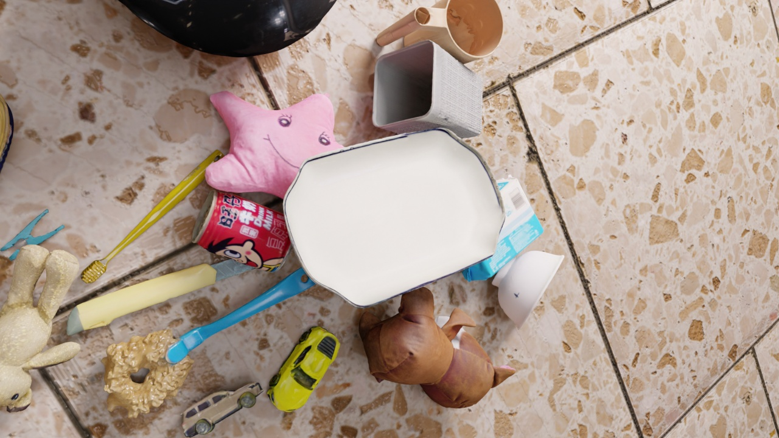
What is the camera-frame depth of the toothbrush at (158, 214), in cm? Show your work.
Edge pixels: (83, 281), (221, 153)
True span parallel to the image plane ≈ 19.6 cm
Span in the image = √((221 − 83)² + (281 − 153)²) = 188 px
Focal length ≈ 560 px
Depth = focal length × true span / span in the image = 560 × 19.6 / 188 = 58.4 cm
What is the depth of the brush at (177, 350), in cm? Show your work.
Edge pixels: (104, 369), (314, 284)
True span parallel to the image plane ≈ 24.1 cm
Span in the image = √((314 − 104)² + (369 − 284)²) = 227 px
Depth = focal length × true span / span in the image = 560 × 24.1 / 227 = 59.5 cm
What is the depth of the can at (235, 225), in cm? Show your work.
Edge pixels: (199, 213), (289, 250)
True span parallel to the image plane ≈ 10.4 cm
Span in the image = √((289 − 199)² + (250 − 213)²) = 97 px
Depth = focal length × true span / span in the image = 560 × 10.4 / 97 = 60.0 cm
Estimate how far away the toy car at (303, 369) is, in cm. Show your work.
Edge pixels: (328, 331), (276, 407)
True span parallel to the image plane ≈ 10.8 cm
Span in the image = √((328 − 276)² + (407 − 331)²) = 92 px
Depth = focal length × true span / span in the image = 560 × 10.8 / 92 = 65.7 cm
